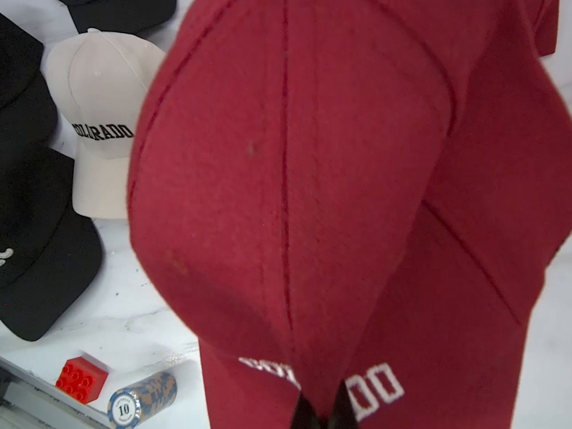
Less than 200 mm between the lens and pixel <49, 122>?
No
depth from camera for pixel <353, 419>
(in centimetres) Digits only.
7.1
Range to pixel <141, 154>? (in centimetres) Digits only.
8.4
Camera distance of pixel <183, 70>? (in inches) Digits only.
2.9
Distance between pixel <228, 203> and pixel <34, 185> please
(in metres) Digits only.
0.486
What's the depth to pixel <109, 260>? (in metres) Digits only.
0.445
